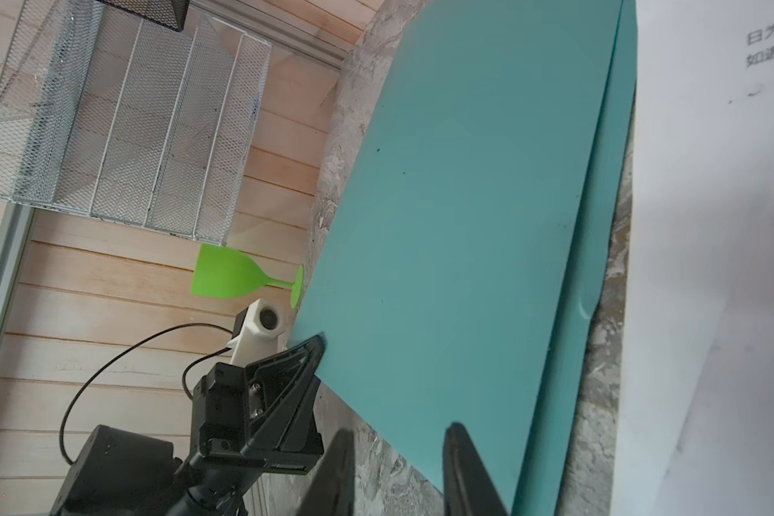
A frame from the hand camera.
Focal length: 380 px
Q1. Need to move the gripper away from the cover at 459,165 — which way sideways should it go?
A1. left

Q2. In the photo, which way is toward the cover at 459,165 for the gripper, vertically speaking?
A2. up

